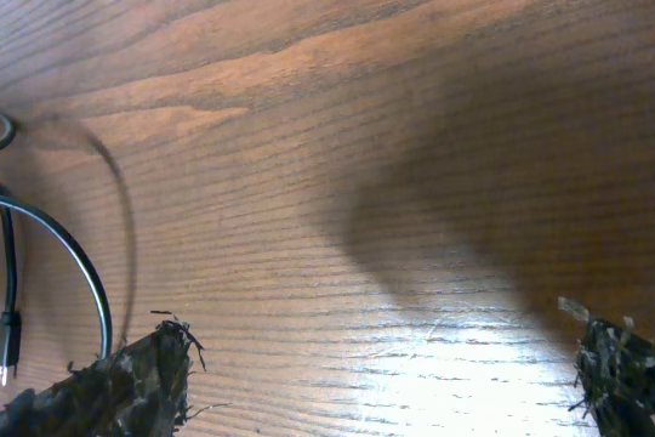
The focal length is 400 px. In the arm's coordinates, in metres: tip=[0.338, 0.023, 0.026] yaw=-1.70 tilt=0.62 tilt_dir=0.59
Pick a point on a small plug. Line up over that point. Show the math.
Small plug: at (10, 322)
Going straight down, the gripper lands at: (423, 327)
Offset right in the picture ≈ -0.263 m
Offset up in the picture ≈ -0.027 m
Picture right, in the arm's axes = (cos(yaw), sin(yaw)) = (cos(-1.70), sin(-1.70)) = (-0.129, -0.992)
Picture up, in the arm's axes = (-sin(yaw), cos(yaw)) = (0.992, -0.129)
Move = offset right × picture right + offset up × picture up = -0.263 × (-0.129, -0.992) + (-0.027) × (0.992, -0.129) = (0.007, 0.264) m
Target = tip + move = (0.338, 0.023) + (0.007, 0.264) = (0.345, 0.287) m
Distance to move = √(0.007² + 0.264²) = 0.264 m
Lined up before moving (within 0.02 m)? 0.264 ≥ 0.02, so no
